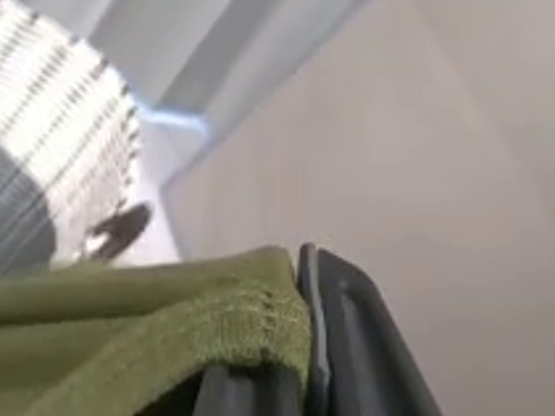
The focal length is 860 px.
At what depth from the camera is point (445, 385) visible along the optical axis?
1047mm

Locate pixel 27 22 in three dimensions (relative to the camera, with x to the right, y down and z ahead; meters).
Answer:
(-0.230, -0.168, 0.790)

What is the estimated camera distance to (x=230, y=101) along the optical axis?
168.1 cm

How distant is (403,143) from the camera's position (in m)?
1.214

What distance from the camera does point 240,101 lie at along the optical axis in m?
1.684

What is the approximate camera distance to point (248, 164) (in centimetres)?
141.9

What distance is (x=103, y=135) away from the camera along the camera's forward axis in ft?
2.704

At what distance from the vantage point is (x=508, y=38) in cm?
115.0

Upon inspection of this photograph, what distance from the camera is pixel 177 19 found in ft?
4.899

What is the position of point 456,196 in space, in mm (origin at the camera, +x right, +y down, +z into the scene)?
(228, -12, 1122)

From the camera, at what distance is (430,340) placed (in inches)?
42.45
